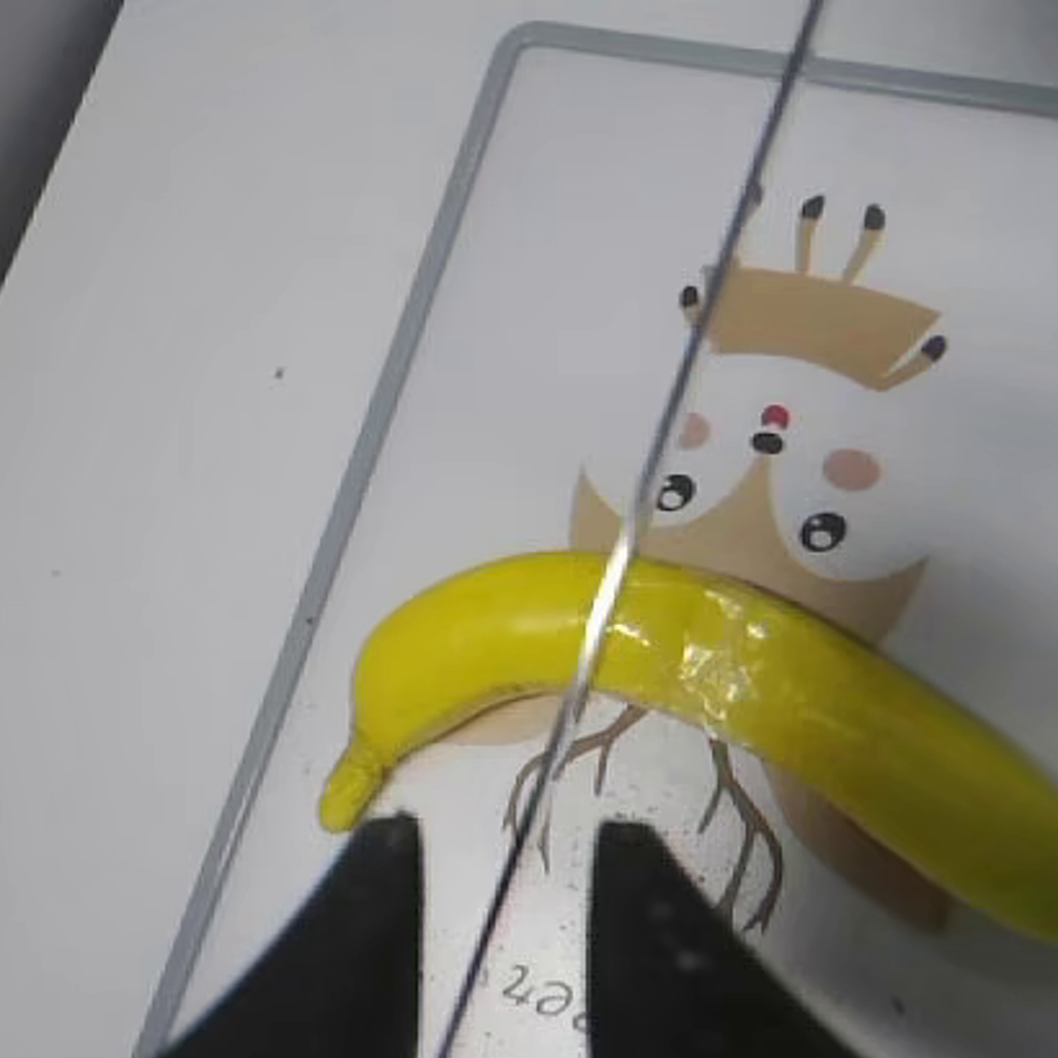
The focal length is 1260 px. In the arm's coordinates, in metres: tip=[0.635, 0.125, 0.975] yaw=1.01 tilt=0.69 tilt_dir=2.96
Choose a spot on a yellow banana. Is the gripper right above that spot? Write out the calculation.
Yellow banana: at (708, 651)
Going straight down, the gripper lands at: (739, 936)
Error right in the picture: about 0.001 m
Error up in the picture: about 0.061 m
Picture right, in the arm's axes = (cos(yaw), sin(yaw)) = (cos(1.01), sin(1.01)) = (0.532, 0.847)
Picture up, in the arm's axes = (-sin(yaw), cos(yaw)) = (-0.847, 0.532)
Move = error right * picture right + error up * picture up = 0.001 * (0.532, 0.847) + 0.061 * (-0.847, 0.532) = (-0.051, 0.033) m
Target = tip + move = (0.635, 0.125) + (-0.051, 0.033) = (0.584, 0.158) m
Length of the move = sqrt((-0.051)^2 + 0.033^2) = 0.061 m
Lined up (within 0.02 m)? 0.061 >= 0.02, so no
